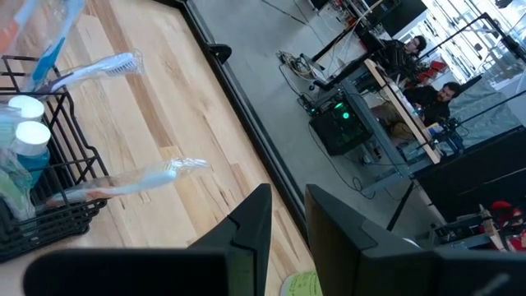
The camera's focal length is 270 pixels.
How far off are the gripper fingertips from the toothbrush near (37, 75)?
around 11.3 inches
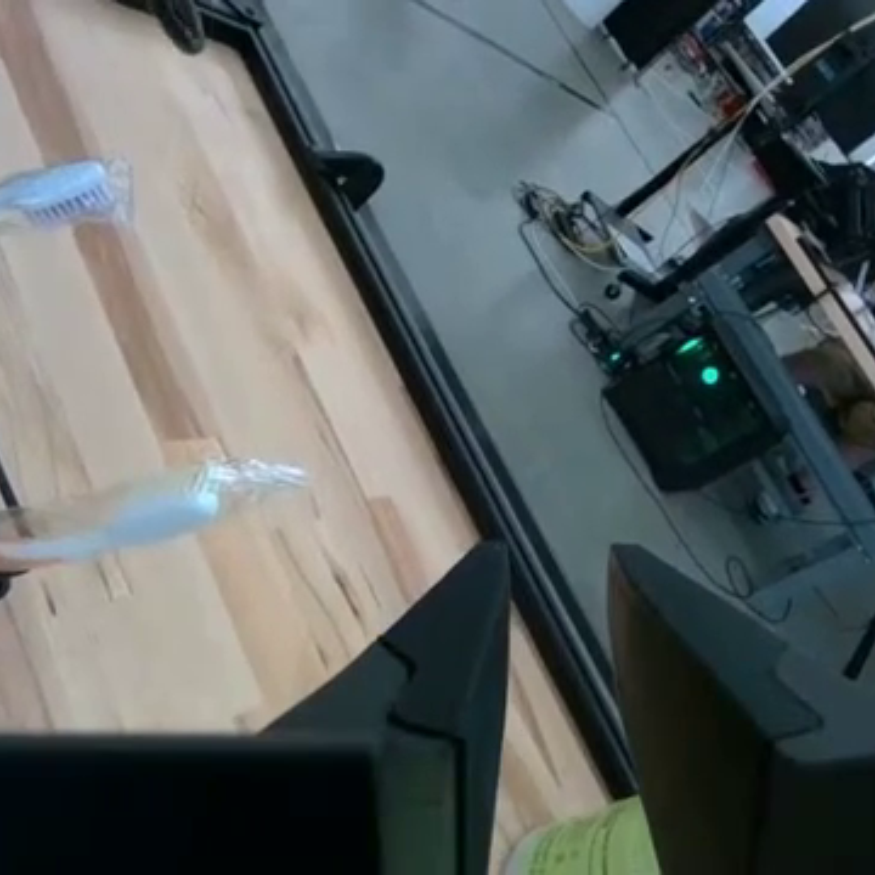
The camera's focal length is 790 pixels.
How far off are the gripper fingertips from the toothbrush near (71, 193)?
around 9.2 inches
